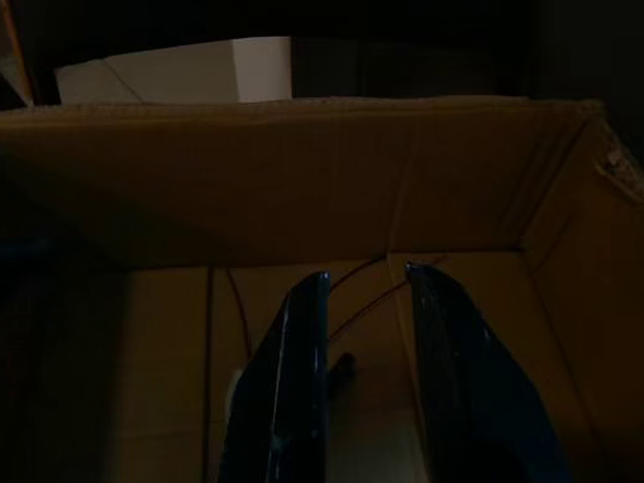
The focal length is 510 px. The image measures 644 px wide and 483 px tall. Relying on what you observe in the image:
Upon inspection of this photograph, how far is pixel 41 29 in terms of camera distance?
0.368 meters

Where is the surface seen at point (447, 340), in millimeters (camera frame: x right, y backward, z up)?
(20, -81, -16)

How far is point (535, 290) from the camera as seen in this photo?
1.323ft

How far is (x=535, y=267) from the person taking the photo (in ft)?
1.322

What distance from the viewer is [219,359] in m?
0.370

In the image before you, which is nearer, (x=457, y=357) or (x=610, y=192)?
(x=457, y=357)

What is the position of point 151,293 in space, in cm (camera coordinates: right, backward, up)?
(-13.0, -39.4, -4.0)

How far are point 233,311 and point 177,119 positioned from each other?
15.6 centimetres

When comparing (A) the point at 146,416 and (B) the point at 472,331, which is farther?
(A) the point at 146,416

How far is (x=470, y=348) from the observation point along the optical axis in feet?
0.258

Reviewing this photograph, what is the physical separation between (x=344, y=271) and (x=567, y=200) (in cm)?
17.2

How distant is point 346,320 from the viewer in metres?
0.390

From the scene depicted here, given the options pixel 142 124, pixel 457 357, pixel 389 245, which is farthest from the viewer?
pixel 389 245

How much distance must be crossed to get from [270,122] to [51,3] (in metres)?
0.201

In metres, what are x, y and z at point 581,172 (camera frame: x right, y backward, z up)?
(0.174, -0.338, 0.046)

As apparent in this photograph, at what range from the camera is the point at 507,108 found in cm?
31.2

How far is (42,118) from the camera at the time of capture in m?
0.293

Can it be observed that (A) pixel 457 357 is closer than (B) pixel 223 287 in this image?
Yes

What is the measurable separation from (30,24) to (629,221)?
0.430m

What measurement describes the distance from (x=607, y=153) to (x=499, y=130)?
67 millimetres

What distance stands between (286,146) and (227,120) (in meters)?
0.039

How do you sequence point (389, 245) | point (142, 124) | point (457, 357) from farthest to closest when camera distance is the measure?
point (389, 245)
point (142, 124)
point (457, 357)

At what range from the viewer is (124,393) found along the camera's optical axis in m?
0.354
